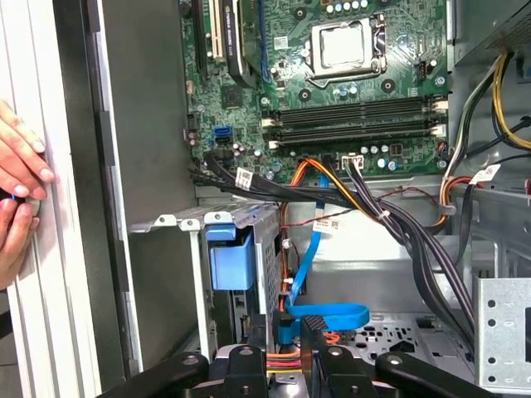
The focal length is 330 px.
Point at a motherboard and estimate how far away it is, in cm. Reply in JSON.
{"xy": [336, 82], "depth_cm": 30.6}
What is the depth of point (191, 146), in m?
0.341
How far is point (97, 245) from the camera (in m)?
0.195
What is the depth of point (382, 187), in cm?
31.2
